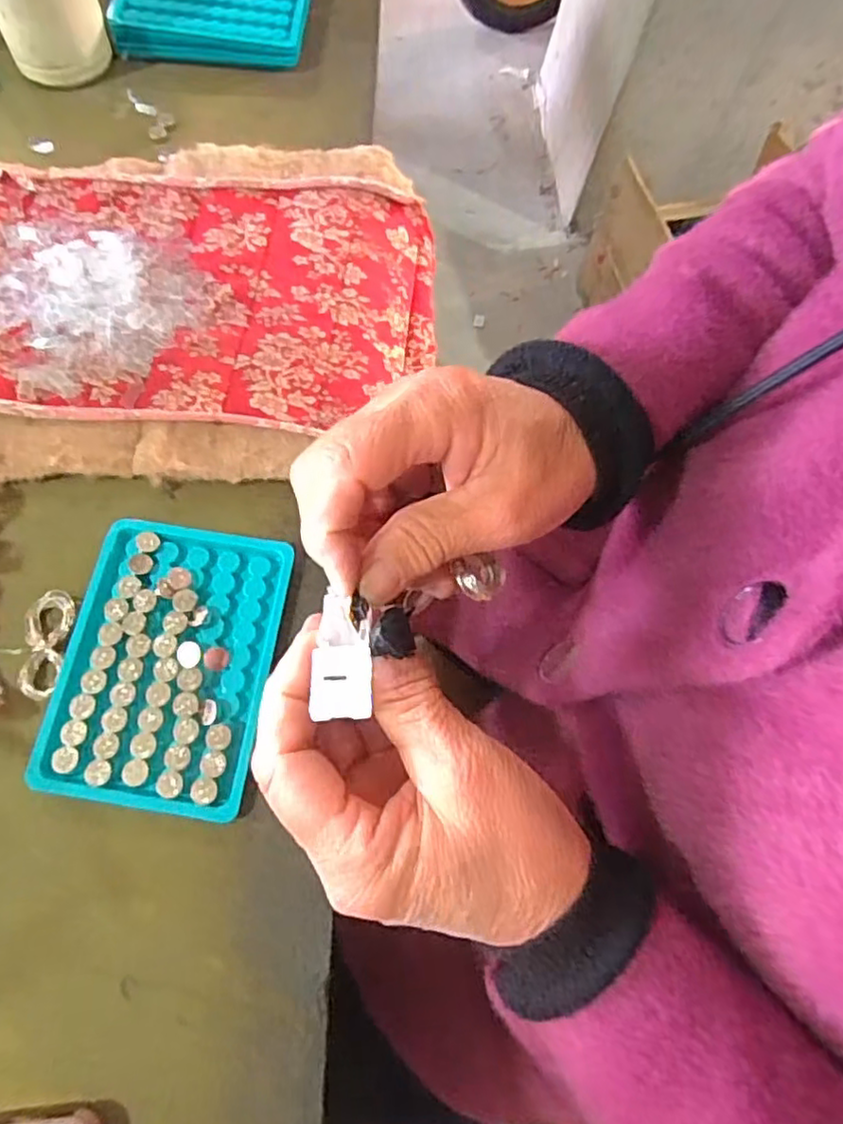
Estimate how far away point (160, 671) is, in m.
0.302
